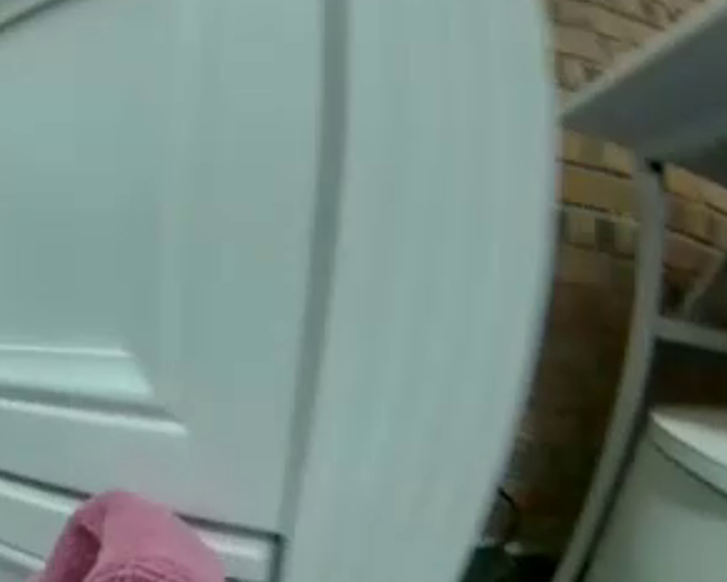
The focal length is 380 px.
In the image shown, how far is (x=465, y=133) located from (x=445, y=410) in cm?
6.2

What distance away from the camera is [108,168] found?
89mm

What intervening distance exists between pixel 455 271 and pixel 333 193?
0.03m

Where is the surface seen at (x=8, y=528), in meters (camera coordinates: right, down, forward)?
(-0.124, 0.084, 0.077)

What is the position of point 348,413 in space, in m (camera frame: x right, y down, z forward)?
(-0.002, 0.028, 0.089)

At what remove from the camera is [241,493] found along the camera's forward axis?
0.09 metres

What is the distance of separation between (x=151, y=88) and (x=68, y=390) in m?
0.09

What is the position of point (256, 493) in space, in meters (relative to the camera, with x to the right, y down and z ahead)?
(-0.025, 0.052, 0.086)

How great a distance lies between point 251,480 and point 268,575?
1.22 inches

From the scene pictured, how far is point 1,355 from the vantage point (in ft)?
0.27

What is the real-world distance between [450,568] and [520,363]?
0.183 ft

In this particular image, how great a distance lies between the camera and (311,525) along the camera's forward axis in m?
0.09

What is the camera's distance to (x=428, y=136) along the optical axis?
0.09 meters

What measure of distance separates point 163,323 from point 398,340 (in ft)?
0.19

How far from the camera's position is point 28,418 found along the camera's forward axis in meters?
0.08

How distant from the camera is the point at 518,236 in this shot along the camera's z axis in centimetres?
9.2

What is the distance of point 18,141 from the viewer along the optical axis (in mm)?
87

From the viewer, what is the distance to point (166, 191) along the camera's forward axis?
0.09m
